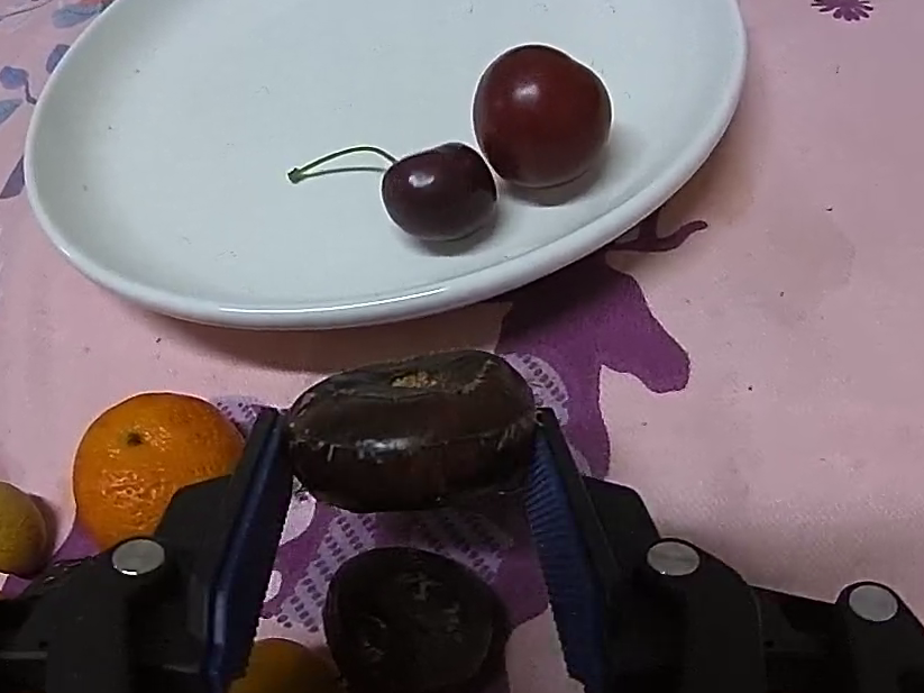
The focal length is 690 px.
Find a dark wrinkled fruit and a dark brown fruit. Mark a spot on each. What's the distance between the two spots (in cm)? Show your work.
Dark wrinkled fruit: at (413, 432), depth: about 10.6 cm
Dark brown fruit: at (538, 103), depth: about 17.6 cm
Difference in the image plane: about 7.5 cm
Depth difference = 17.6 - 10.6 = 7.0 cm
Total distance = sqrt(difference in the image plane^2 + depth difference^2) = sqrt(7.5^2 + 7.0^2) = 10.3 cm
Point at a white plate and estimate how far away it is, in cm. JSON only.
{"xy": [345, 17], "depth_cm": 28.3}
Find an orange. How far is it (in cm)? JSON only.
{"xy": [157, 443], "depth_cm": 14.2}
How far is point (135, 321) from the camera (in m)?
0.203
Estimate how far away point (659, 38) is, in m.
0.225
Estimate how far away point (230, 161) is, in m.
0.238
